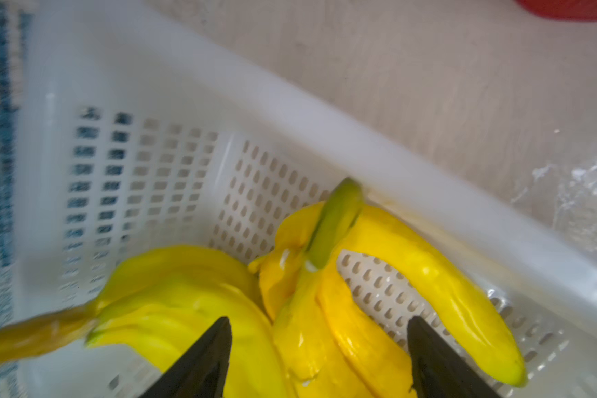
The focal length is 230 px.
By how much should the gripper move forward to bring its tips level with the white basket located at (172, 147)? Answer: Looks like 10.5 centimeters.
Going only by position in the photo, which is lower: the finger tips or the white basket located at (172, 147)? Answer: In the photo, the finger tips appear lower than the white basket located at (172, 147).
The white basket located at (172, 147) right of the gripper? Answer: No
